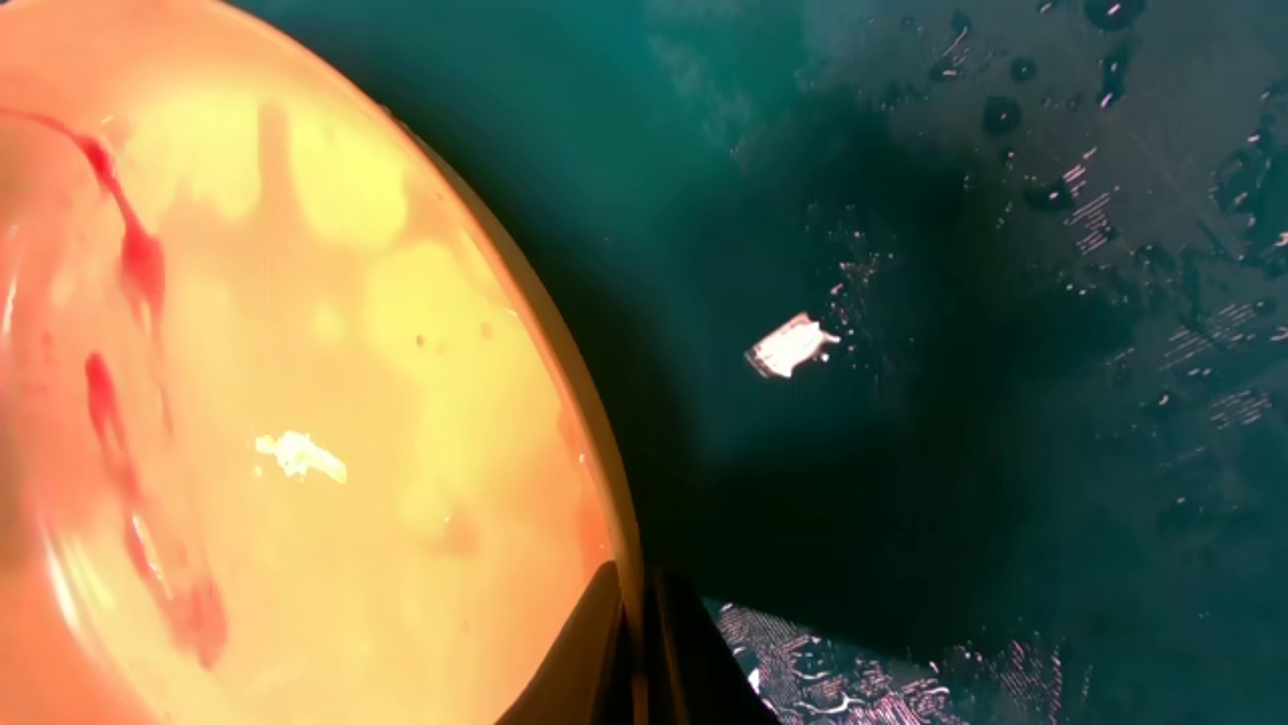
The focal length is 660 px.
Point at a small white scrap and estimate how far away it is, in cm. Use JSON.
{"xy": [791, 349], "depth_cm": 9.1}
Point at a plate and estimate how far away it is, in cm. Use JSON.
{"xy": [262, 403], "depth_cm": 11.5}
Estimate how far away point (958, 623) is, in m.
0.089
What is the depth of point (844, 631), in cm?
9.5
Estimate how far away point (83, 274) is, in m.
0.129
